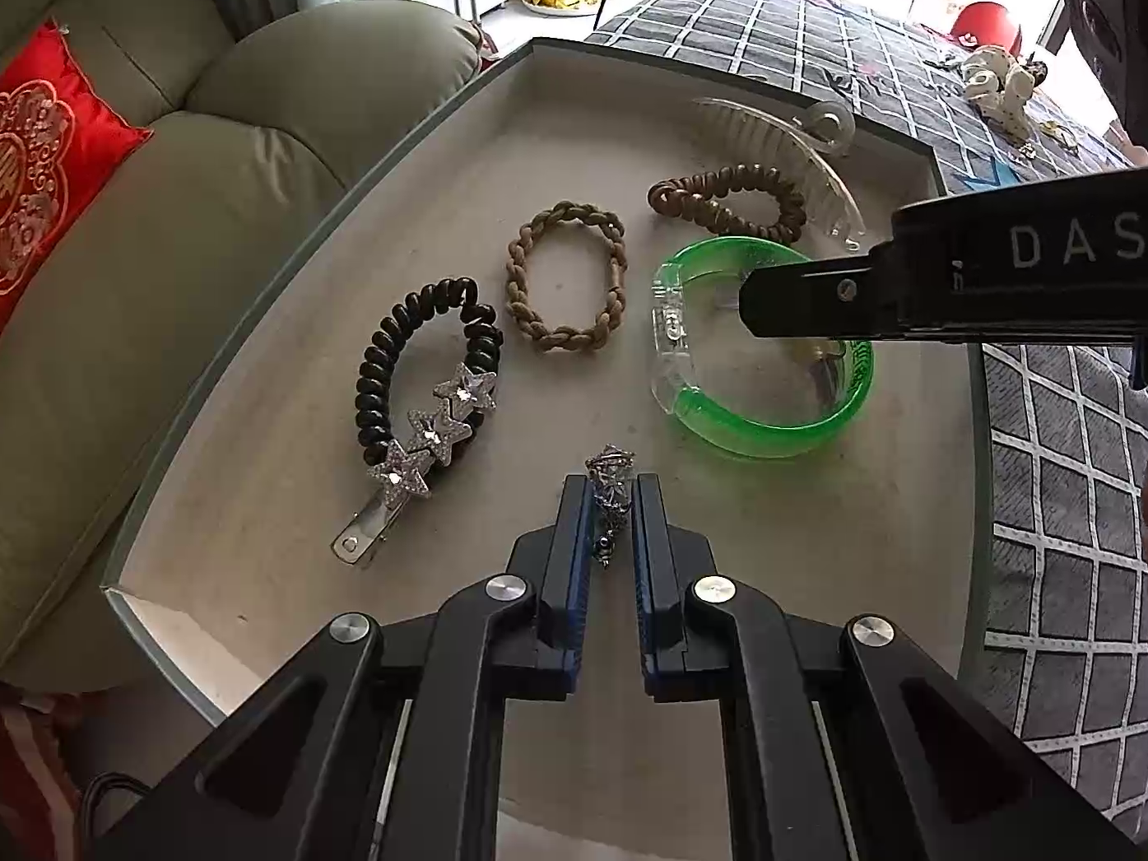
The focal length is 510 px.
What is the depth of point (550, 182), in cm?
19.6
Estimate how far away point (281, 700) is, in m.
0.048
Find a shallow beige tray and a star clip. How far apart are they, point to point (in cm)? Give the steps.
Shallow beige tray: pixel (222, 574), depth: about 10.4 cm
Star clip: pixel (469, 388), depth: about 12.9 cm
Difference across the image: about 9.2 cm
Depth difference = 12.9 - 10.4 = 2.5 cm
Straight-line distance = sqrt(difference across the image^2 + depth difference^2) = sqrt(9.2^2 + 2.5^2) = 9.5 cm
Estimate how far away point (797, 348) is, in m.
0.161
